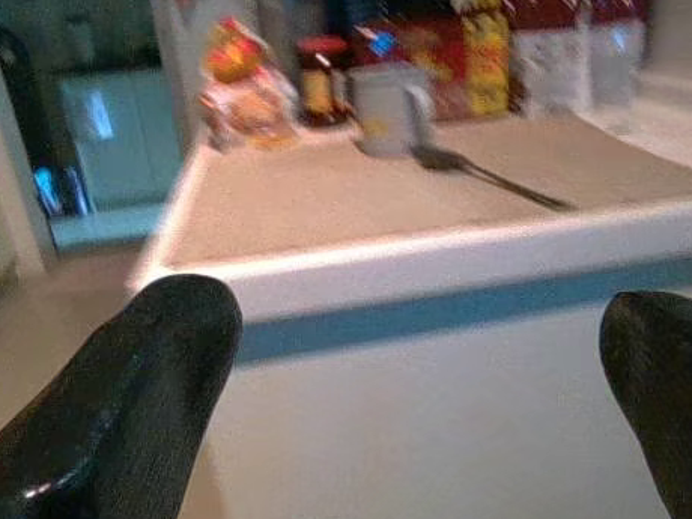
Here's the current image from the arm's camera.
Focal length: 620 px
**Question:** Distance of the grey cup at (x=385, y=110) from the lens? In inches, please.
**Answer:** About 24.6 inches from the camera.

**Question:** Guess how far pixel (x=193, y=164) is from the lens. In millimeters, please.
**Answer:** Close to 634 millimeters.

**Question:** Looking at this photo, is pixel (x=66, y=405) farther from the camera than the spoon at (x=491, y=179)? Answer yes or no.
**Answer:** No

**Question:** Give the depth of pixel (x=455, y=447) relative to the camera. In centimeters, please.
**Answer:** Roughly 49.2 centimeters from the viewpoint.

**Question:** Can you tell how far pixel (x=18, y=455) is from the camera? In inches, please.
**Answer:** 2.4 inches, roughly.

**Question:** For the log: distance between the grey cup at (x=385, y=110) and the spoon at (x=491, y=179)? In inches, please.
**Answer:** Roughly 7.2 inches.

